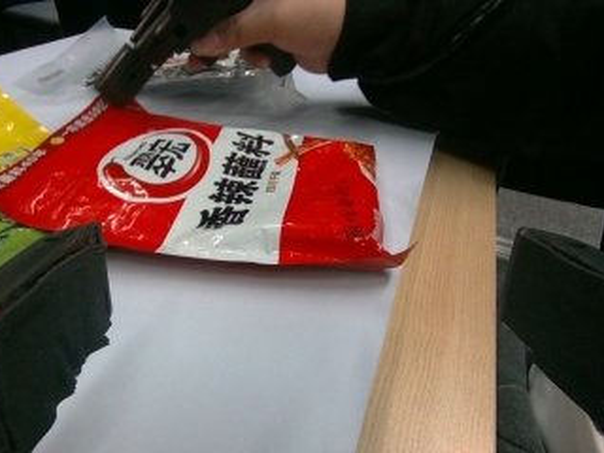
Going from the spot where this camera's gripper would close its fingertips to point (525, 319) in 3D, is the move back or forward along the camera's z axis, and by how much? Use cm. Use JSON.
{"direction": "back", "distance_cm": 2.4}

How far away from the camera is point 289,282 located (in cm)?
20.2

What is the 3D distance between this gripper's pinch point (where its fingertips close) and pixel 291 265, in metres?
0.100

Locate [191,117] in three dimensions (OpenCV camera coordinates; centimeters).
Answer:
(-9.6, -9.4, 34.5)

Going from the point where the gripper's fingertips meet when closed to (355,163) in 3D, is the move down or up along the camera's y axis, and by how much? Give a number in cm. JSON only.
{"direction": "up", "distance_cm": 4.6}

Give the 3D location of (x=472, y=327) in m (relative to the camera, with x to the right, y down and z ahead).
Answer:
(0.083, 0.049, 0.208)

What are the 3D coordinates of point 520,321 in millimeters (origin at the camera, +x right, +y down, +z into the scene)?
(46, 20, 90)

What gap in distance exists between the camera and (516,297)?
0.091m

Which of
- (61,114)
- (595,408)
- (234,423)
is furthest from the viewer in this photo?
(61,114)

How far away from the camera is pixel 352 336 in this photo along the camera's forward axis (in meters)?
0.180

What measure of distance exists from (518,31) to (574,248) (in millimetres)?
254

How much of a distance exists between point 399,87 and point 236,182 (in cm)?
15.3

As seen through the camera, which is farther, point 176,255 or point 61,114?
point 61,114

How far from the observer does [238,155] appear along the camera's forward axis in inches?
10.36

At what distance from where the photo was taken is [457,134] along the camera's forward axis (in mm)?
338

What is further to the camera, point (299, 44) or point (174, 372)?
point (299, 44)

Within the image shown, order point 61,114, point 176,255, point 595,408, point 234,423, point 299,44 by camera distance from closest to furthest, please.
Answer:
point 595,408
point 234,423
point 176,255
point 299,44
point 61,114

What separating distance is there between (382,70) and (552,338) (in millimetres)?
258

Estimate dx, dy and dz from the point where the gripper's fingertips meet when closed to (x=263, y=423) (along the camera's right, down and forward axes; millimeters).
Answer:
(-14, 64, 31)

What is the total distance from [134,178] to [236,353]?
119mm

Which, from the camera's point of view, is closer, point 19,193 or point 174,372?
point 174,372

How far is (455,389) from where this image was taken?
0.179 meters

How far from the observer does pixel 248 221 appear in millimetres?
207

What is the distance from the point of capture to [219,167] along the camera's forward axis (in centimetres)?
25.0

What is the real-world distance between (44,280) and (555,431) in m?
0.207

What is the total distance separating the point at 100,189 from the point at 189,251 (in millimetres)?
66

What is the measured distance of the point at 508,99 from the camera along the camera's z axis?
0.304 metres
